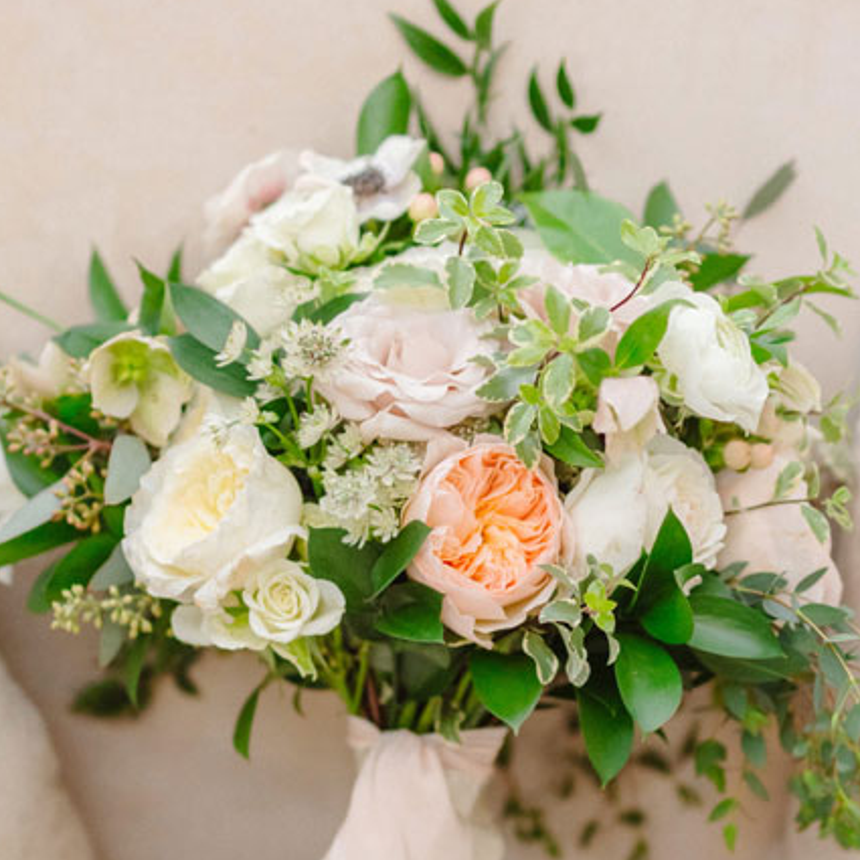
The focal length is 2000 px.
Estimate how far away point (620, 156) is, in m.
1.018
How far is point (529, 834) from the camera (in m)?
1.063
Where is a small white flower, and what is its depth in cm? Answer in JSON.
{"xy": [713, 361], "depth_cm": 75.9}
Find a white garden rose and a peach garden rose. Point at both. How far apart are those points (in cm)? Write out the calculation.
White garden rose: at (209, 512), depth: about 78.8 cm
Peach garden rose: at (488, 535), depth: about 74.9 cm
Offset across the image: about 10.9 cm
Depth offset = 78.8 - 74.9 = 3.9 cm
Total distance = sqrt(offset across the image^2 + depth offset^2) = sqrt(10.9^2 + 3.9^2) = 11.6 cm
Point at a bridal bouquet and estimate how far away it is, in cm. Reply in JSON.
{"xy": [446, 589], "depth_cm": 75.3}
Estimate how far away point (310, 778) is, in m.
1.073
